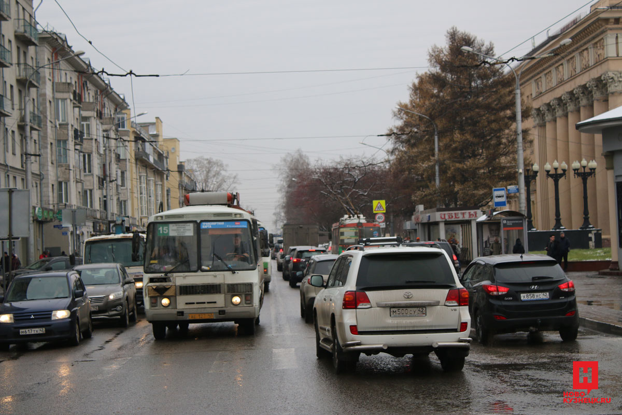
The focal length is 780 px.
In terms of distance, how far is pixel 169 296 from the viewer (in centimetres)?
1509

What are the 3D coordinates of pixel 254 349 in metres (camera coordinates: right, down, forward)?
(-0.99, 2.46, 13.48)

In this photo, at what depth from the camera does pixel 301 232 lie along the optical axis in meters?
53.0

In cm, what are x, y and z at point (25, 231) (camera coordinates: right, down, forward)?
(-780, 64, 2120)

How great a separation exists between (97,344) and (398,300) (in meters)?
8.23

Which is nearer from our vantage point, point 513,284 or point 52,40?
point 513,284

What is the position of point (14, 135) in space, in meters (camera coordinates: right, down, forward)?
(-18.49, -4.51, 48.41)

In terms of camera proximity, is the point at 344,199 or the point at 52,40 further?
the point at 344,199

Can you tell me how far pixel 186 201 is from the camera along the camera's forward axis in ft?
69.2

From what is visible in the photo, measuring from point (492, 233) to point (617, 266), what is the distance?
833 centimetres

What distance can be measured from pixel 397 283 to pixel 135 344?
24.0 feet

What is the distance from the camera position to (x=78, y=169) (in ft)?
202

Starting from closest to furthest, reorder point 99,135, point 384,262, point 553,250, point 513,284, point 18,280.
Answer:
point 384,262
point 513,284
point 18,280
point 553,250
point 99,135

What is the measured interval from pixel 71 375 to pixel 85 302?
5.50m

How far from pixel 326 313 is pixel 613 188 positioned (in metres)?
19.6

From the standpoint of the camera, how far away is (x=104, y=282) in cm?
2016

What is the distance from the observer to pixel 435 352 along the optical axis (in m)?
10.1

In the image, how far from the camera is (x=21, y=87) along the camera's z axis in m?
49.9

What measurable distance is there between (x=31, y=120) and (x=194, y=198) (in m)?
34.3

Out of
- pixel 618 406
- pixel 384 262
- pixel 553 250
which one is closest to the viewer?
pixel 618 406

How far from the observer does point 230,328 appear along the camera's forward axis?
59.0 ft

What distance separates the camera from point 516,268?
522 inches
